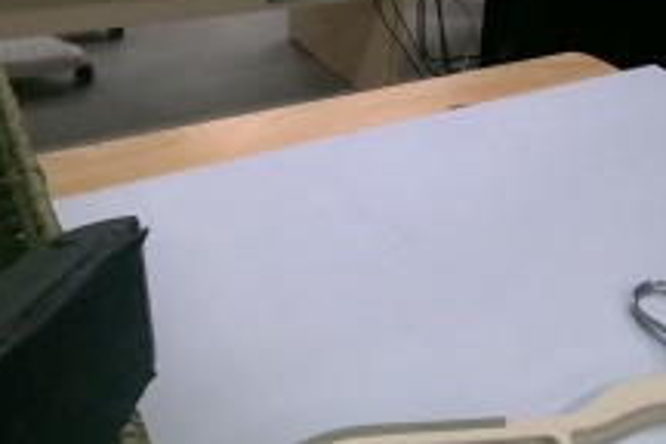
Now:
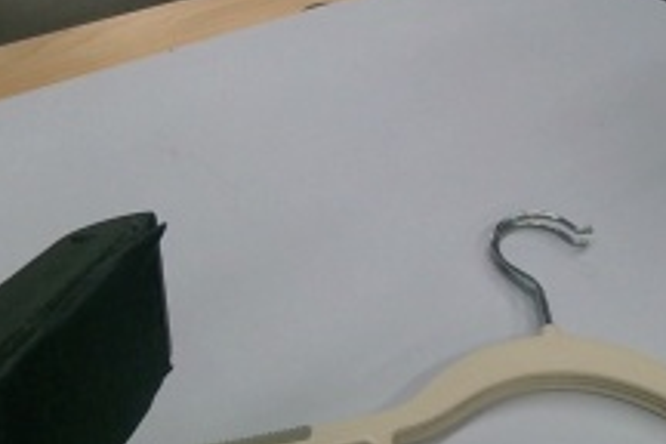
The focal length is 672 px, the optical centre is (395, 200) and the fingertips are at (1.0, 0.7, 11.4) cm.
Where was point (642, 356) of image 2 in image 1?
out of view
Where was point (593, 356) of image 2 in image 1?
out of view
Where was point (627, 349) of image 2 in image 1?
out of view
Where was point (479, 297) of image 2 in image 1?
[623, 344]
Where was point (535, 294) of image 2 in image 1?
out of view
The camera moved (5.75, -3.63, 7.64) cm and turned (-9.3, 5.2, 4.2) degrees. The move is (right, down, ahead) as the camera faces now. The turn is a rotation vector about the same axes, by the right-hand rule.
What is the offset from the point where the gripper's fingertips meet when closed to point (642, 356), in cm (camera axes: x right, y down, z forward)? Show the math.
Match in image 1: out of view, so can't triangulate
Estimated depth ≈ 29.1 cm
Right of the camera = (x − centre x) × depth ÷ focal length = (642 − 395) × 29.1 ÷ 672 = 10.7 cm
Down from the camera = (y − centre y) × depth ÷ focal length = (356 − 200) × 29.1 ÷ 672 = 6.8 cm
From the fingertips = (right, down, depth) − fingertips = (10.7, 6.8, 29.1) − (1.0, 0.7, 11.4) = (9.7, 6.1, 17.7) cm
Would closing now pinch that exact spot? no
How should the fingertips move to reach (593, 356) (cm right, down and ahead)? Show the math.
Match in image 1: out of view, so can't triangulate
Estimated depth ≈ 28.8 cm
Right of the camera = (x − centre x) × depth ÷ focal length = (593 − 395) × 28.8 ÷ 672 = 8.5 cm
Down from the camera = (y − centre y) × depth ÷ focal length = (356 − 200) × 28.8 ÷ 672 = 6.7 cm
From the fingertips = (right, down, depth) − fingertips = (8.5, 6.7, 28.8) − (1.0, 0.7, 11.4) = (7.5, 6.0, 17.4) cm
Would closing now pinch that exact spot? no
